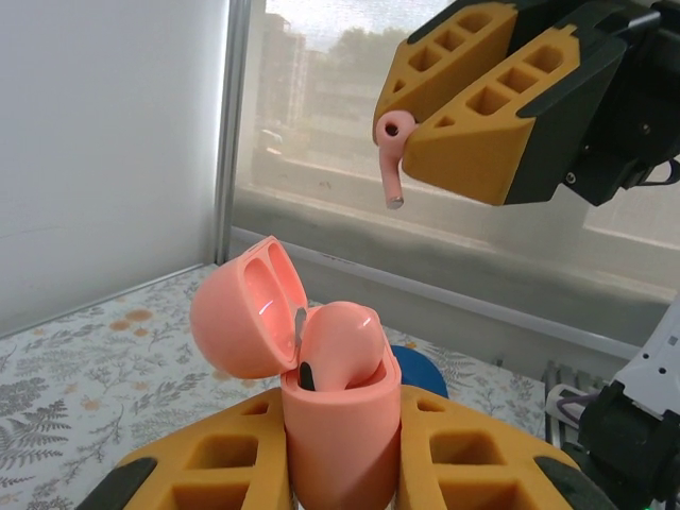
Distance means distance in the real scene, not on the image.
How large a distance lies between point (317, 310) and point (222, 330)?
0.062ft

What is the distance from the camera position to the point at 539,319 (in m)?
0.779

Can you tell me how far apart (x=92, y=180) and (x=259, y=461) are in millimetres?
755

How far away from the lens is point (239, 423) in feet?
0.249

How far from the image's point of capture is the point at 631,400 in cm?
39.9

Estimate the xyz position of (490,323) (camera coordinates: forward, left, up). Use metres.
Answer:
(0.823, -0.306, -0.135)

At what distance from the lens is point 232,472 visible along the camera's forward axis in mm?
62

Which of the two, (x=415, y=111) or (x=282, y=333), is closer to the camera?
(x=282, y=333)

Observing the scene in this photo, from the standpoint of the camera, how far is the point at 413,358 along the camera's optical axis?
0.618m

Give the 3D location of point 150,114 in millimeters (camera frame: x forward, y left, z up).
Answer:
(751, 335, 255)

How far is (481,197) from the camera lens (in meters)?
0.143

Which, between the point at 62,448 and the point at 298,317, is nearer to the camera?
the point at 298,317

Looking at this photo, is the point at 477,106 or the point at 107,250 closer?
the point at 477,106

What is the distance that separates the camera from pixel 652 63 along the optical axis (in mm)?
141

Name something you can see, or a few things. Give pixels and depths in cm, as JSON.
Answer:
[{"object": "salmon-pink charging case", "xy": [342, 436], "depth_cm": 6.5}]

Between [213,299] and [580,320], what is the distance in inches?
33.22

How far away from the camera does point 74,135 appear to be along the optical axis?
642 millimetres

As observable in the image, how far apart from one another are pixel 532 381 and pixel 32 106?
0.864 m
